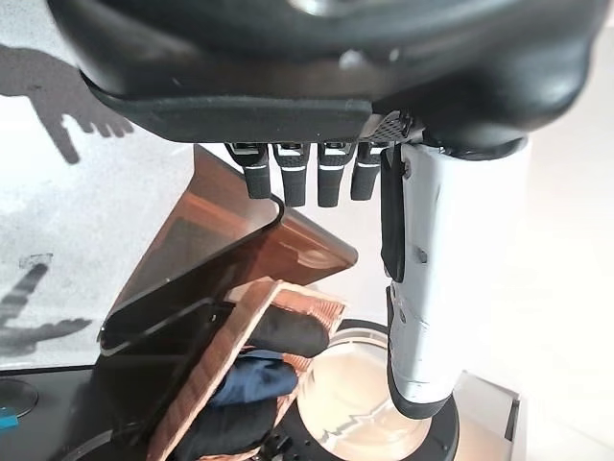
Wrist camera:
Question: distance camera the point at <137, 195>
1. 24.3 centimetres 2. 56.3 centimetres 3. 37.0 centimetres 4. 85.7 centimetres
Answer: 2

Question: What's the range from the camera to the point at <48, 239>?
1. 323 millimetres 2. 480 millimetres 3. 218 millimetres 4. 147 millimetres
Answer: 2

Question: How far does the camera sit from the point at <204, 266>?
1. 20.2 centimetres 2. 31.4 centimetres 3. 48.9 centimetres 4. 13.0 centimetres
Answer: 3

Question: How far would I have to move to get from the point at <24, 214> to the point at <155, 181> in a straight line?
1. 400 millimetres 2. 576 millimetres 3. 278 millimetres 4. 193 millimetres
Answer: 4

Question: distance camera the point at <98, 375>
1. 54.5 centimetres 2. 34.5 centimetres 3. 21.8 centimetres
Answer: 1

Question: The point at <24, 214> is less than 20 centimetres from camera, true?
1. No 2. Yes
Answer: 1

